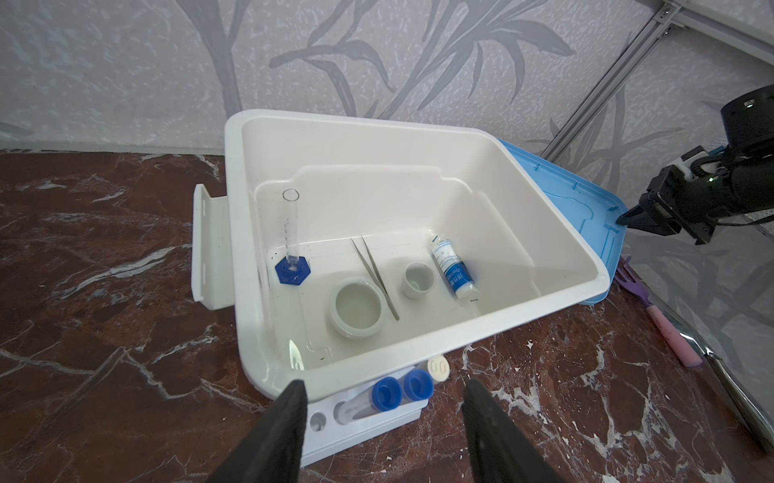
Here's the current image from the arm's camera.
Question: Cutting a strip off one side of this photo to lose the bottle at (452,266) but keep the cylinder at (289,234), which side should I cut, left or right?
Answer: right

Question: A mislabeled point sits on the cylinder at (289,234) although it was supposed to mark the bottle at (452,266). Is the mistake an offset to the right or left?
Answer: left

